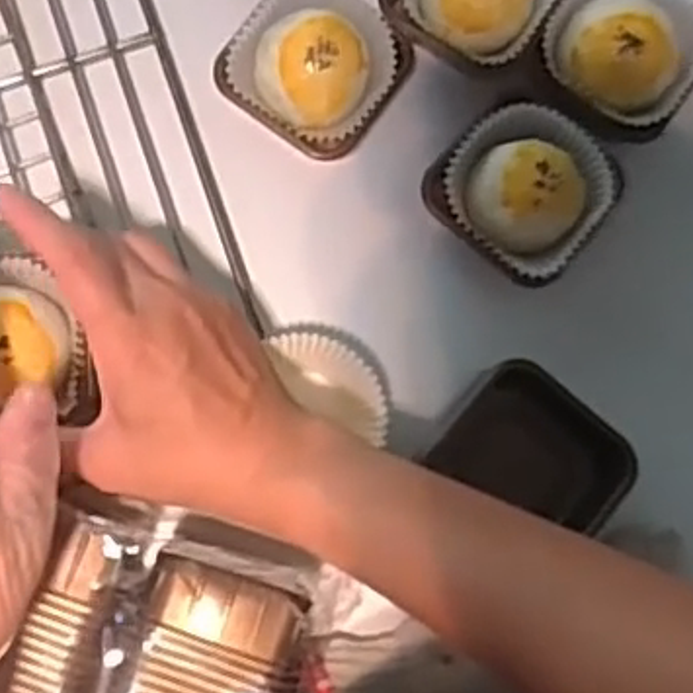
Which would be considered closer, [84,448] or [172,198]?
[84,448]

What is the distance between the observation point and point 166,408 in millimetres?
421

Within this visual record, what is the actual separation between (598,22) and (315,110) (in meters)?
0.134

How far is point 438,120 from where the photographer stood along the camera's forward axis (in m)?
0.544

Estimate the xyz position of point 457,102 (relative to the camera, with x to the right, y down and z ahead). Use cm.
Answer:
(5.4, -11.9, 54.3)

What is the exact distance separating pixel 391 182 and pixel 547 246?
0.272 feet

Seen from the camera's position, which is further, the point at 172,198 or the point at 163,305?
the point at 172,198

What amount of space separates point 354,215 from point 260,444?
15.7cm

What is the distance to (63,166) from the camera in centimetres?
51.1

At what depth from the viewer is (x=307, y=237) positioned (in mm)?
538

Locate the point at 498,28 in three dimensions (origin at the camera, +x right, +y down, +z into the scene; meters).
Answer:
(0.069, -0.143, 0.500)

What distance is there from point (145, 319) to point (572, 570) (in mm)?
174

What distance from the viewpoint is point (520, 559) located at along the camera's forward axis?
15.26 inches

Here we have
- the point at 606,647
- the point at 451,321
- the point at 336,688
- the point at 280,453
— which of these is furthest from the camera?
the point at 451,321

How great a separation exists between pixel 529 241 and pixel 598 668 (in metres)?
0.206

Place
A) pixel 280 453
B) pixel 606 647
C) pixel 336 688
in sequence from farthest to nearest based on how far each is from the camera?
1. pixel 336 688
2. pixel 280 453
3. pixel 606 647

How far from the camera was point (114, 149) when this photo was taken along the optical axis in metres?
0.513

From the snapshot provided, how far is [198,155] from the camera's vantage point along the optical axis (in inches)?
20.69

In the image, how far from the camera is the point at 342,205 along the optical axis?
0.541 m

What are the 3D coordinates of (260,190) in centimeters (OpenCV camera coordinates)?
(-4.1, -7.5, 53.4)

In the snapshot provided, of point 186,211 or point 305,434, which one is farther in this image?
point 186,211

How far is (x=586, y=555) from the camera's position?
38.1 cm

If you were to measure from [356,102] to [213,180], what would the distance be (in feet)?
0.256
